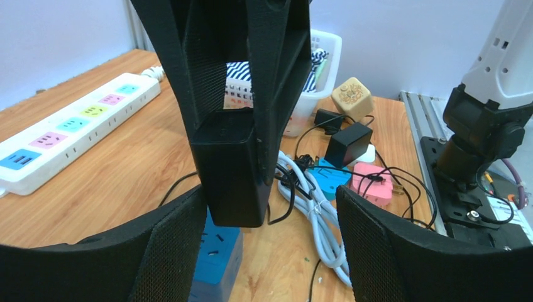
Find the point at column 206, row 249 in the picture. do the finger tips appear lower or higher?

higher

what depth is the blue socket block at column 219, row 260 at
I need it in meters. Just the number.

0.199

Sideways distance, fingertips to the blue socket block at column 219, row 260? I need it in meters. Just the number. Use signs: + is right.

-0.037

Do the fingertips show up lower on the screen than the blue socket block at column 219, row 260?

no

